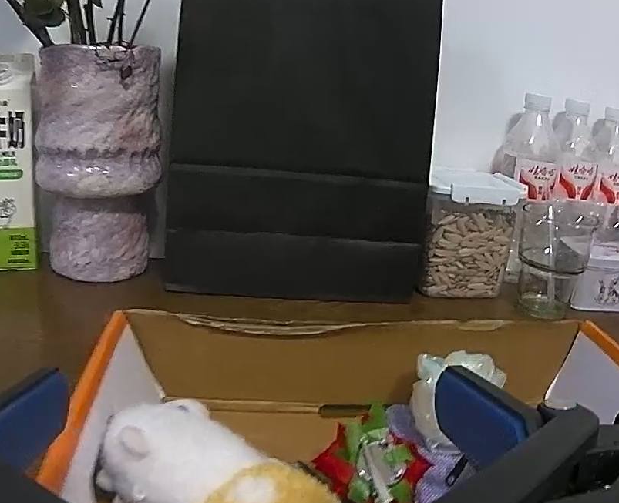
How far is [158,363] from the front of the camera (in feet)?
1.200

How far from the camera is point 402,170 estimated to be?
1.831 feet

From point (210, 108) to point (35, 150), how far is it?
19.7cm

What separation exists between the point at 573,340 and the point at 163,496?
1.028ft

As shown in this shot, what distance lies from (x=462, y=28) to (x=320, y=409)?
1.563ft

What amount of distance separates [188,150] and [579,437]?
0.497 metres

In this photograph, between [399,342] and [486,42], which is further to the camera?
[486,42]

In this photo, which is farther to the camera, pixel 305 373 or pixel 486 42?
pixel 486 42

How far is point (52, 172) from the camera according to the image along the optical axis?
1.717 ft

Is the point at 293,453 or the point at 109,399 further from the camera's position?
the point at 293,453

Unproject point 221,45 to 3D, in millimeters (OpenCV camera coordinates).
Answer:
(-81, -194, 516)

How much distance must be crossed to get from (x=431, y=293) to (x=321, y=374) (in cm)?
26.5

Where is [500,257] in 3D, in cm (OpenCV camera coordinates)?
(20.9, 0.8, 60.6)

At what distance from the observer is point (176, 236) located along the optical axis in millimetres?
559

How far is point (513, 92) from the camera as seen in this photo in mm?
658

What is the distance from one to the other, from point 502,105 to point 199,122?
37.1 centimetres

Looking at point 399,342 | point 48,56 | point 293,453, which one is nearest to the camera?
point 293,453

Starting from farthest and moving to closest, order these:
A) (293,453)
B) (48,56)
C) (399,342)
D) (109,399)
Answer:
(48,56), (399,342), (293,453), (109,399)

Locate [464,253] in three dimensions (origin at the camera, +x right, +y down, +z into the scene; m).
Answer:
(0.165, 0.002, 0.598)

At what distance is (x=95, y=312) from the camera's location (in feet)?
1.666

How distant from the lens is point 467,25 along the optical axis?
0.630 metres

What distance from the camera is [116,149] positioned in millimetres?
522

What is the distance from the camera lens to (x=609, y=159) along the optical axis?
25.98 inches
